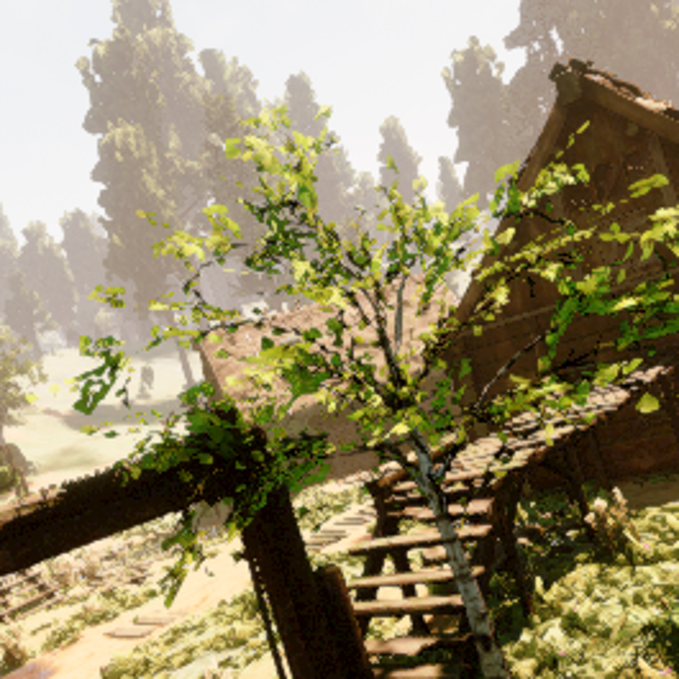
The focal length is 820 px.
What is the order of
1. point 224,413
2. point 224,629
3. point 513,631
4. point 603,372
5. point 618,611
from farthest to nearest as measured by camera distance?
point 224,629, point 513,631, point 618,611, point 224,413, point 603,372

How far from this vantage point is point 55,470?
59951 millimetres

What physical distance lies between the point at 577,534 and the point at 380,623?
10.00ft

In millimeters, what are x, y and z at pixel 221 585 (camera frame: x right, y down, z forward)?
(-2391, 5084, 16614)

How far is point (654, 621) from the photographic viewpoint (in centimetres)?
727

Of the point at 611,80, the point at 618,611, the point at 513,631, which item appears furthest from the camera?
the point at 611,80

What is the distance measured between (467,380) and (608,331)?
3120 millimetres

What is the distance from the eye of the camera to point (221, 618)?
555 inches

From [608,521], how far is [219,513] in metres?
27.0

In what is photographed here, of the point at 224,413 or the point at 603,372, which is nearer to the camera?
the point at 603,372

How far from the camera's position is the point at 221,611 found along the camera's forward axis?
14.6 metres

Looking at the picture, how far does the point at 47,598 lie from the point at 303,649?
55.3ft

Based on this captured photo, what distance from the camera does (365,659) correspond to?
6079mm

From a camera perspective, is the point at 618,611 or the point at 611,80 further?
the point at 611,80

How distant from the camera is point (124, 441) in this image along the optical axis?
6836cm

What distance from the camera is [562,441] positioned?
1023cm

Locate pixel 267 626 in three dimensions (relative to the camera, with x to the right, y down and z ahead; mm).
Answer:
(-548, 2241, 6262)

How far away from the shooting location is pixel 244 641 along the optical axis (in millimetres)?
12427

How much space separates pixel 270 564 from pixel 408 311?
33.9m

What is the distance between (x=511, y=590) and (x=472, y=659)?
97.8 inches

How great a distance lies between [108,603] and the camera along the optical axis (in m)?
17.9

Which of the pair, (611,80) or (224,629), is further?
(611,80)

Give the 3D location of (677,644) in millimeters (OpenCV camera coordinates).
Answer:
(3004, 2717, 7068)
